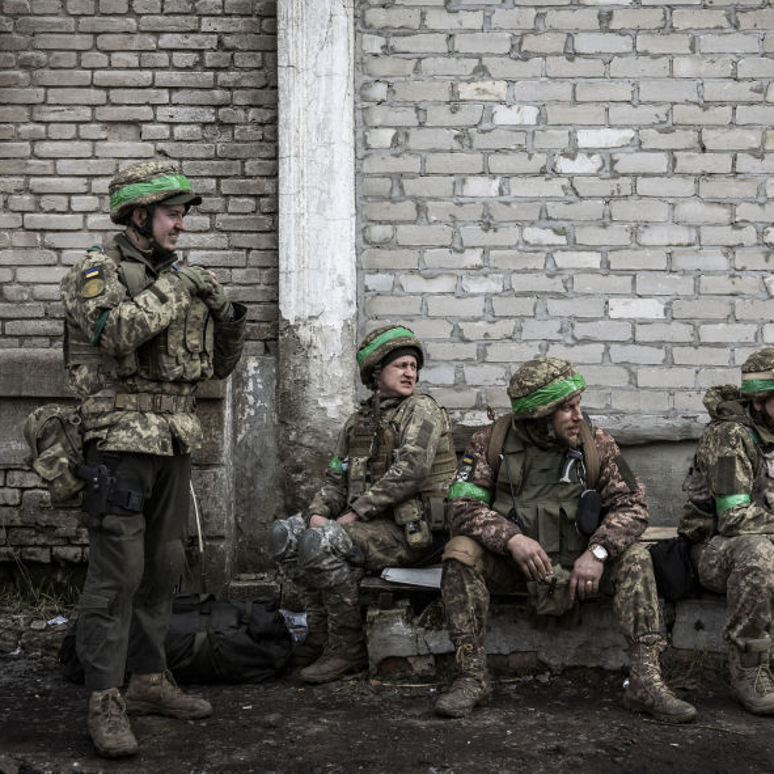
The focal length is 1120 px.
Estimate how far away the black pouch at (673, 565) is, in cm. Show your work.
Opposite edges: (669, 538), (682, 601)
Physical span ≈ 27.7 cm
Apparent span = √((682 − 669)² + (601 − 538)²) = 64 px
Distance from the camera = focal length × physical span ÷ apparent span = 1120 × 27.7 ÷ 64 = 484.8 cm
